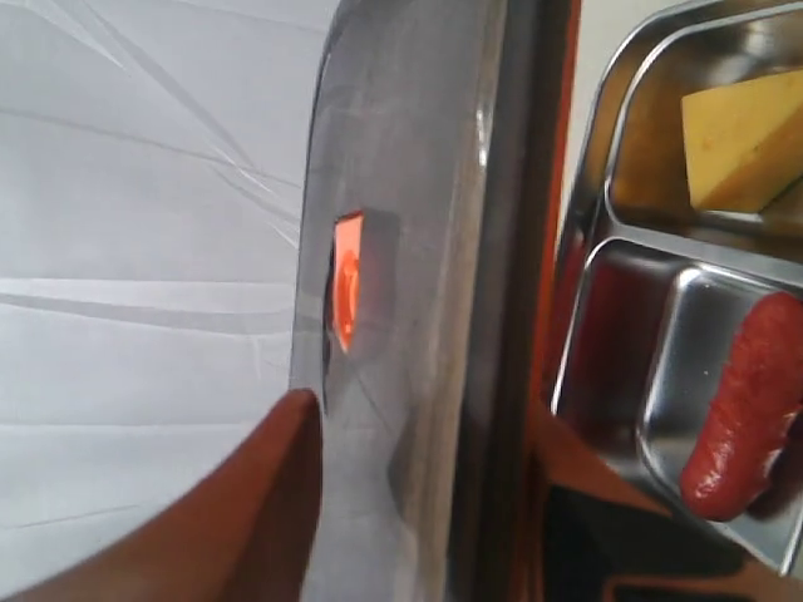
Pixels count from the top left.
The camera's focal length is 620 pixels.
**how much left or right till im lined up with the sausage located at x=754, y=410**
right: 5.2 inches

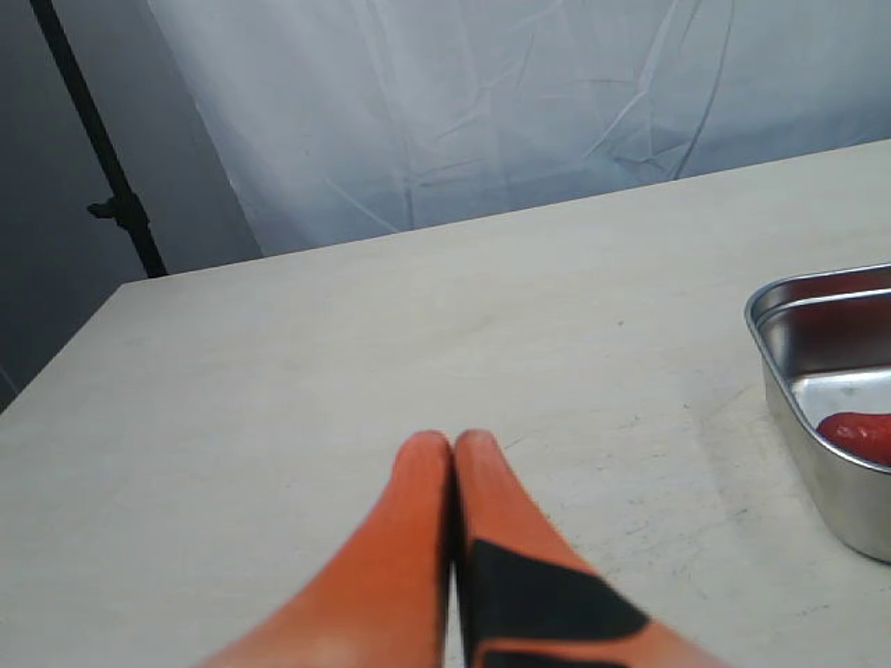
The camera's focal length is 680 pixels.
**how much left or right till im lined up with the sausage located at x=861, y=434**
right: 7.7 inches

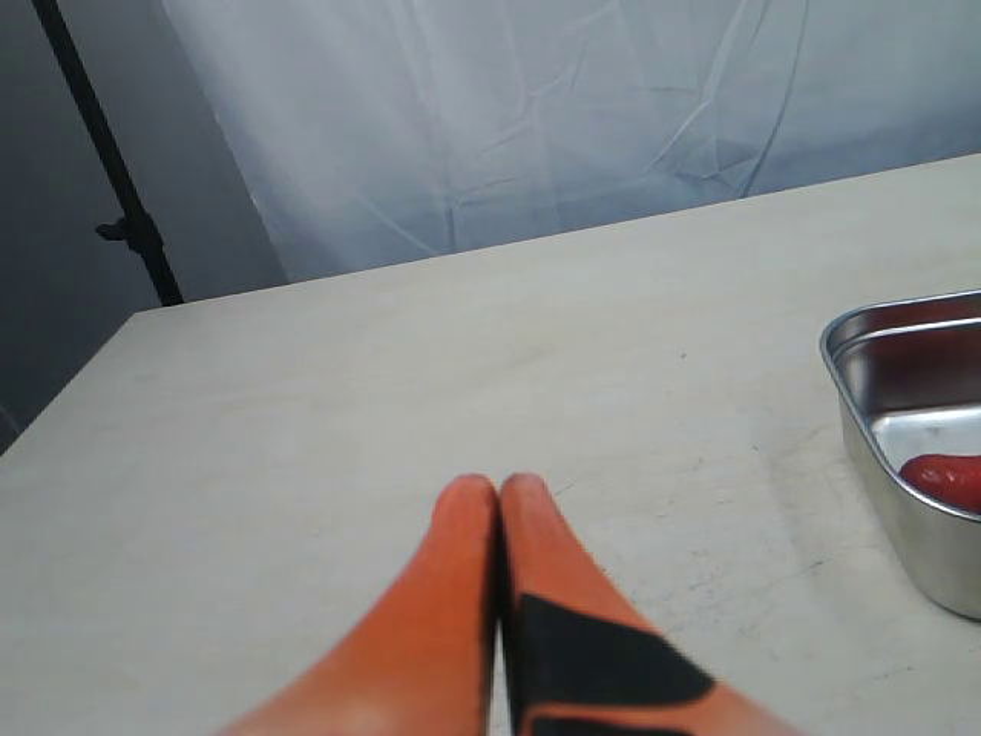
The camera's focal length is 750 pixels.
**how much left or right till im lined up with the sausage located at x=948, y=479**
right: 7.7 inches

